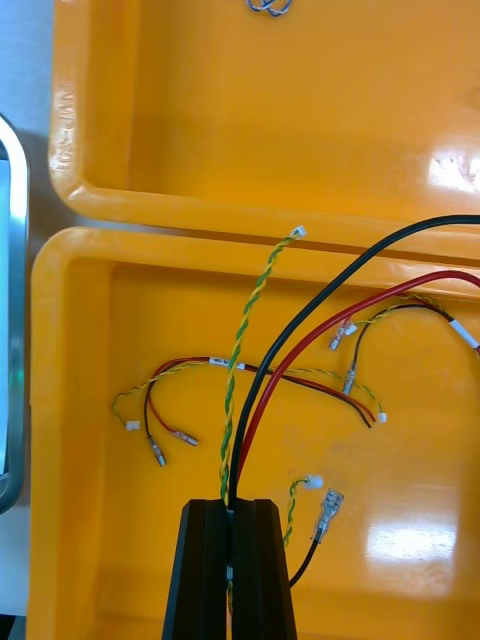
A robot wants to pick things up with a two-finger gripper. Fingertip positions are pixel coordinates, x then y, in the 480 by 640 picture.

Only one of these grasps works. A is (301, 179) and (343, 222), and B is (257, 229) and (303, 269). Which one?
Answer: B

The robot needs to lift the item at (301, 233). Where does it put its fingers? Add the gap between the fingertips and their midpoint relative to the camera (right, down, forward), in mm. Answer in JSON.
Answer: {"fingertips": [[257, 230], [301, 269]], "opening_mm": 28, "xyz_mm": [23, -33, 188]}

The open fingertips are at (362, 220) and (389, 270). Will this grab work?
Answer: Yes

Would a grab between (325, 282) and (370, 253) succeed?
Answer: No

